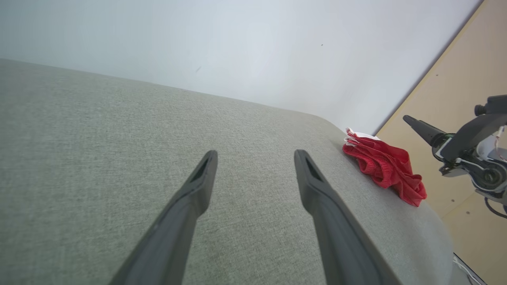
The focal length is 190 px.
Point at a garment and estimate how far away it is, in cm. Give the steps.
Location: (380, 166)
Edge pixels: (374, 182), (396, 147)
Apparent size = √((396 − 374)² + (182 − 147)²) = 41 px
Actual size ≈ 8.1 cm
Depth = focal length × actual size / apparent size = 190 × 8.1 / 41 = 37.5 cm
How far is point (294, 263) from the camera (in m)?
0.16
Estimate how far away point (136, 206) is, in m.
0.13
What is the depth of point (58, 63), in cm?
35.7
